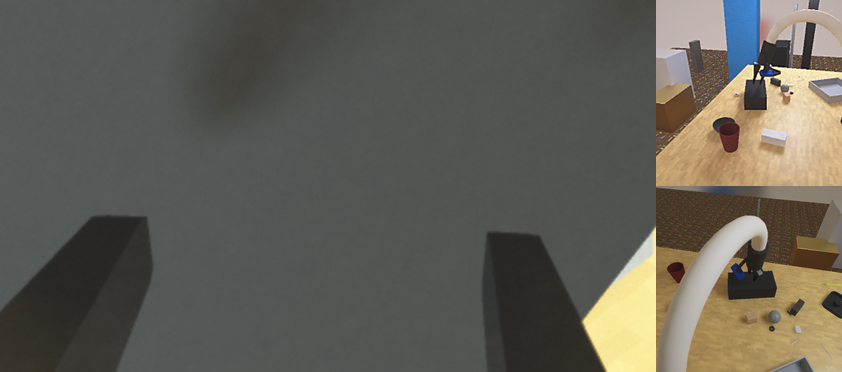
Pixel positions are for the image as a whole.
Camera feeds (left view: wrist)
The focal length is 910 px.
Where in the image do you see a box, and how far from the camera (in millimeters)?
(297, 93), 119 millimeters

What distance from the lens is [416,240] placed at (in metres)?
0.139

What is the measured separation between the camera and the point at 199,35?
112mm

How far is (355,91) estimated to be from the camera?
12.1cm

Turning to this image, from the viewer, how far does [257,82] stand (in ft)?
0.385

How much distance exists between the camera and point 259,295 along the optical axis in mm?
140

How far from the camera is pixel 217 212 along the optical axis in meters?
0.129

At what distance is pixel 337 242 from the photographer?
0.136 meters
